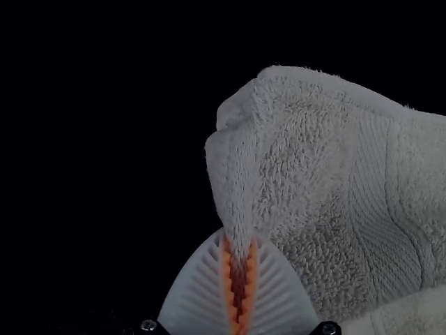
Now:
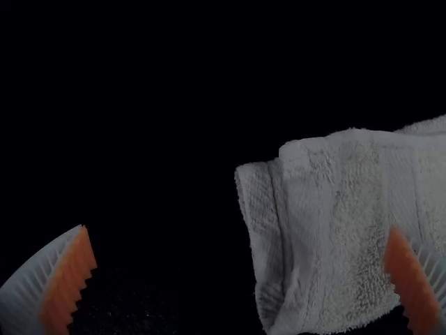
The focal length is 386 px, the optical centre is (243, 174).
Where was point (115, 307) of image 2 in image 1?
out of view
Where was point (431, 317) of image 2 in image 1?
on the gripper
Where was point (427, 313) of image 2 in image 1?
on the gripper
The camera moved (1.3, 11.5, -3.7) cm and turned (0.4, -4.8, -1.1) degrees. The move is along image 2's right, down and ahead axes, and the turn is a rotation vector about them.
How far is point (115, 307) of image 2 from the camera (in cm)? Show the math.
In image 1: out of view, so can't triangulate
Estimated depth: about 18.6 cm
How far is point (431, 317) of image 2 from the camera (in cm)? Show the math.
In image 1: it moves with the camera, so can't triangulate
Estimated depth: about 7.6 cm
